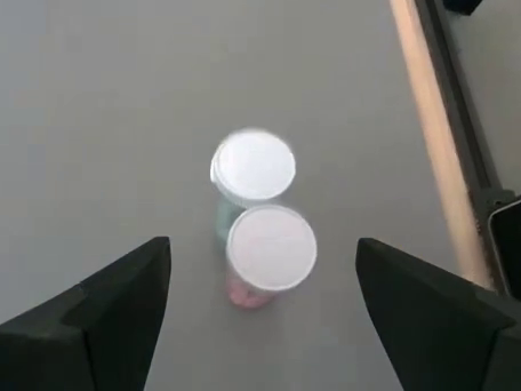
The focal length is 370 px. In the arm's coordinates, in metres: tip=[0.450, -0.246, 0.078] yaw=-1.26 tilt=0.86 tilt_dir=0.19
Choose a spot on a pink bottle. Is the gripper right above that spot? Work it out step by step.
Pink bottle: at (270, 255)
Going straight down, the gripper lands at: (265, 253)
Error right in the image: about 0.000 m
Error up in the image: about -0.002 m
Image right, in the arm's axes = (cos(yaw), sin(yaw)) = (cos(-1.26), sin(-1.26)) = (0.306, -0.952)
Image up, in the arm's axes = (-sin(yaw), cos(yaw)) = (0.952, 0.306)
Move = error right * image right + error up * image up = 0.000 * (0.306, -0.952) + (-0.002) * (0.952, 0.306) = (-0.002, -0.001) m
New position = tip + move = (0.450, -0.246) + (-0.002, -0.001) = (0.448, -0.247) m
Distance to move = sqrt((-0.002)^2 + (-0.001)^2) = 0.002 m
Lined up (within 0.02 m)? 0.002 < 0.02, so yes
